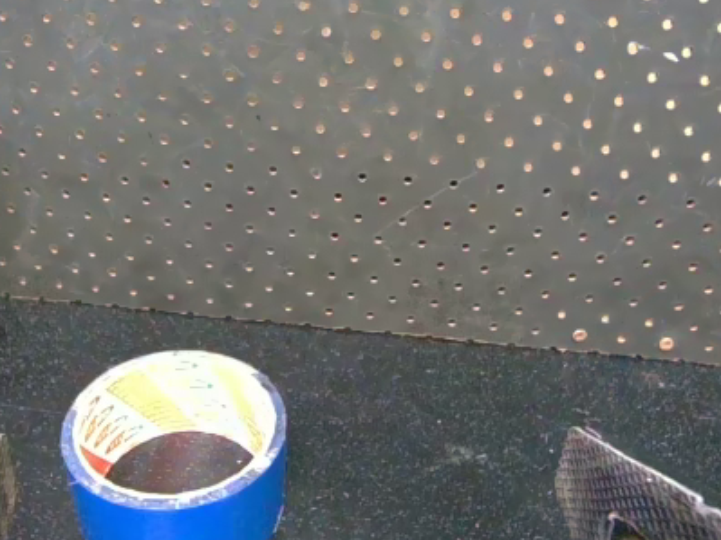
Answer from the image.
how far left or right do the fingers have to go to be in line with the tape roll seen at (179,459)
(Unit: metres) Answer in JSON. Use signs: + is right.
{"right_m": -0.054}

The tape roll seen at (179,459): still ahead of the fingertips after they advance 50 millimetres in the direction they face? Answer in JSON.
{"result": true}

